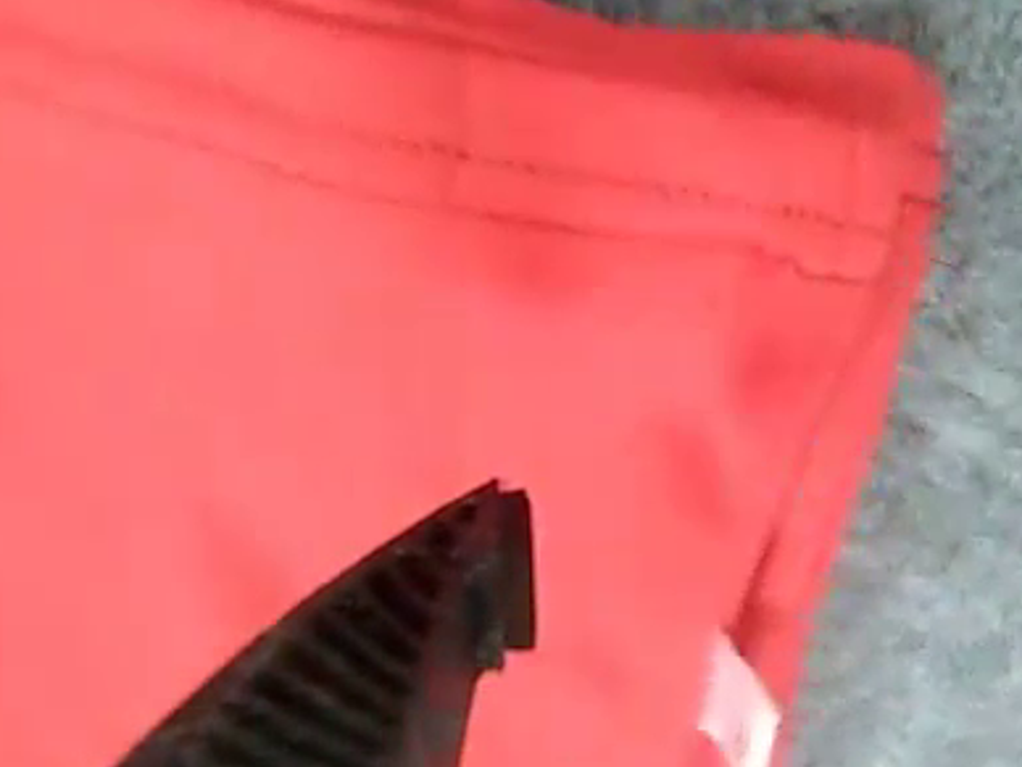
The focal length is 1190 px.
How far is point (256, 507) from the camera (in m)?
0.180
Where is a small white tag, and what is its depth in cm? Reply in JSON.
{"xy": [736, 718], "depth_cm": 19.0}
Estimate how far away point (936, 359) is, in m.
0.164
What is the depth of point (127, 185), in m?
0.162
